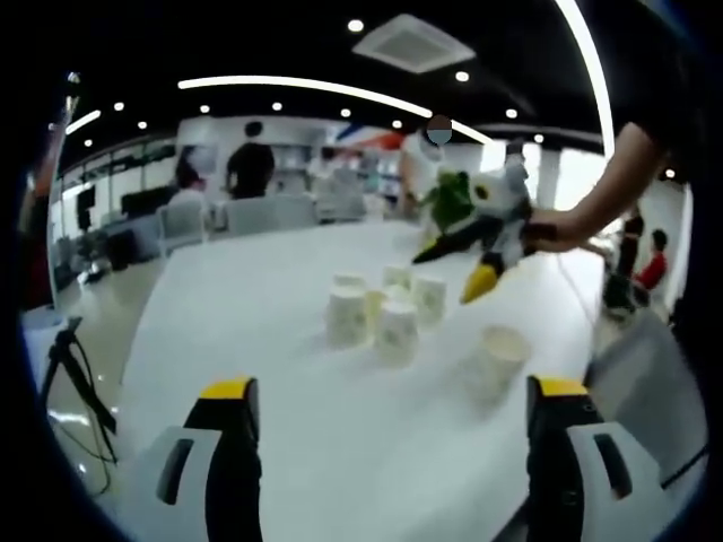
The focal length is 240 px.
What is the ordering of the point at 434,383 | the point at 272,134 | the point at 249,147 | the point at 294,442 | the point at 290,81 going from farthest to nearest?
the point at 272,134 → the point at 290,81 → the point at 249,147 → the point at 434,383 → the point at 294,442

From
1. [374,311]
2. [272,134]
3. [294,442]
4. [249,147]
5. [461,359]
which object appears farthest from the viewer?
[272,134]

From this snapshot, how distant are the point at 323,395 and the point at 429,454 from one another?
5.68 inches

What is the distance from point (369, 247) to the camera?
87.5 centimetres

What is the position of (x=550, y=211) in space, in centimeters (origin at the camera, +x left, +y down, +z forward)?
(-22.2, -8.9, 26.1)

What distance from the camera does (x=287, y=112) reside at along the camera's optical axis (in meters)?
3.743

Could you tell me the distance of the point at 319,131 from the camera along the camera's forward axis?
14.123 feet

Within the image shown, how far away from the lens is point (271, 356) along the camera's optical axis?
31.4cm

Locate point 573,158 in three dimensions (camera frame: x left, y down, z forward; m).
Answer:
(-3.702, -2.350, 3.231)

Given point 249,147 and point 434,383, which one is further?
point 249,147

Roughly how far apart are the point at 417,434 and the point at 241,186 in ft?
8.399

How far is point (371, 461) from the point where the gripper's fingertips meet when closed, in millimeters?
146

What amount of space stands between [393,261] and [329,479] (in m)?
0.635

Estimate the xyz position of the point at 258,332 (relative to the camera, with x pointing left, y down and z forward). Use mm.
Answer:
(218, 94, 362)

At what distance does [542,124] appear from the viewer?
10.281ft

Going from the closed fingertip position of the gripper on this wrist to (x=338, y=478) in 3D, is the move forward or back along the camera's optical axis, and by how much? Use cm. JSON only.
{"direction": "forward", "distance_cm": 4.0}

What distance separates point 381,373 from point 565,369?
0.315 meters

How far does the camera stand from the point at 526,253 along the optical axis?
0.297m

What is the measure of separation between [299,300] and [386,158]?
17.780 ft

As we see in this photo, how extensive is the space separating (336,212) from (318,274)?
221.2cm

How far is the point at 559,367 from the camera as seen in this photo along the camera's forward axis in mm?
312

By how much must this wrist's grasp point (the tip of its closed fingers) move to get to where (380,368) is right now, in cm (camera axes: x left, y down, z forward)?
(0.6, 7.7, 19.6)

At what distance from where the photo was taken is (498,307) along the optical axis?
1.663ft

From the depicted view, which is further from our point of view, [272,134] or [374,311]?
[272,134]

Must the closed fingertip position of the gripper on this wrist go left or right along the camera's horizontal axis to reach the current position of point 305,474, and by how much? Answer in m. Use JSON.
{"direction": "left", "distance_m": 0.074}

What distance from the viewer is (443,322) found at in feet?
1.450

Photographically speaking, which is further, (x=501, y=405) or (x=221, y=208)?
(x=221, y=208)
